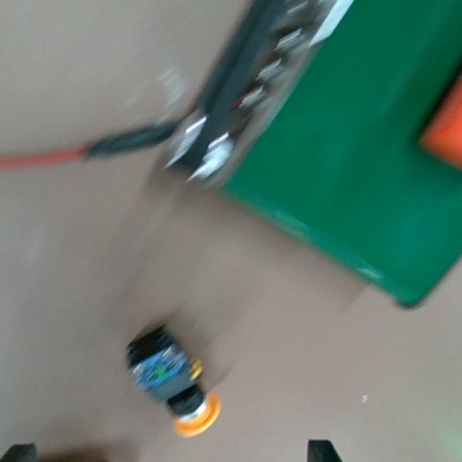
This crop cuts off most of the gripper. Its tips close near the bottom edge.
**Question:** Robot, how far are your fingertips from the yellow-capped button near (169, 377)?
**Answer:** 0.152m

